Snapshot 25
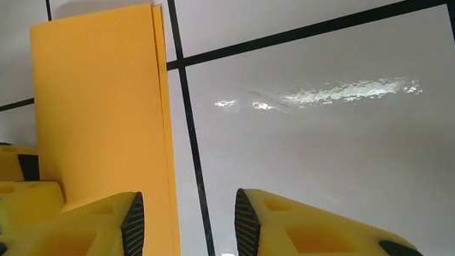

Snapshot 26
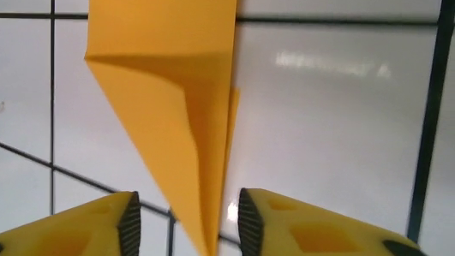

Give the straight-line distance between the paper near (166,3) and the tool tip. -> about 10.2 cm
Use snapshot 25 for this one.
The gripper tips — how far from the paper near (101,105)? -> about 10.0 cm
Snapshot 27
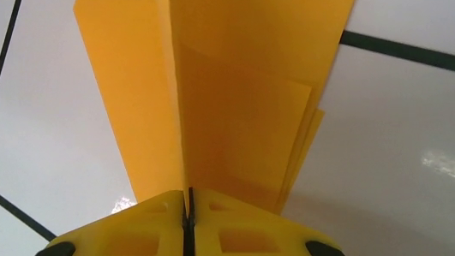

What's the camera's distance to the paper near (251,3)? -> about 10.2 cm
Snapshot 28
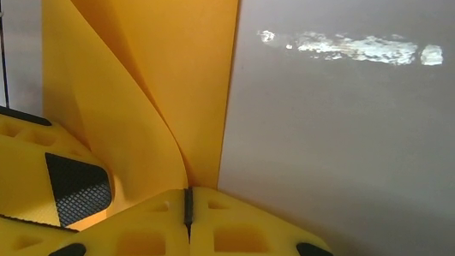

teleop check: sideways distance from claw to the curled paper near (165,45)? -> left: 0.7 cm
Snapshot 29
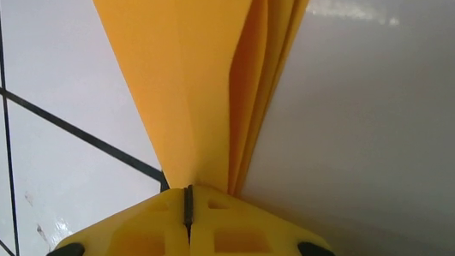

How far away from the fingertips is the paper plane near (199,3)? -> about 5.5 cm
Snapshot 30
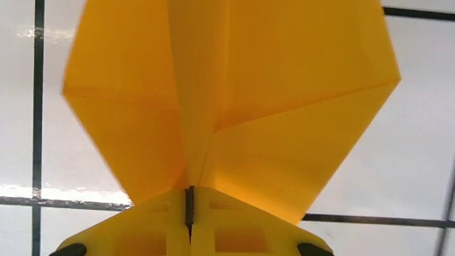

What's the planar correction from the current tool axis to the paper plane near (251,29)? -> right: 2.7 cm and up: 2.9 cm
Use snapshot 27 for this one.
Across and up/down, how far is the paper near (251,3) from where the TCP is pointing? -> right: 1.9 cm and up: 4.9 cm
